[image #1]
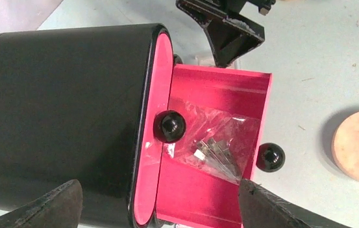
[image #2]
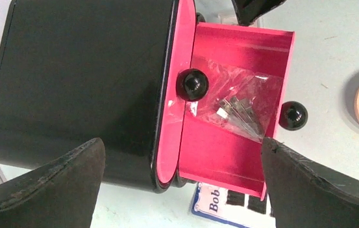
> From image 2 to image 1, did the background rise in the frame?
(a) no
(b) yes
(a)
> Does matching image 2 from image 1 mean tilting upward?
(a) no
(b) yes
(a)
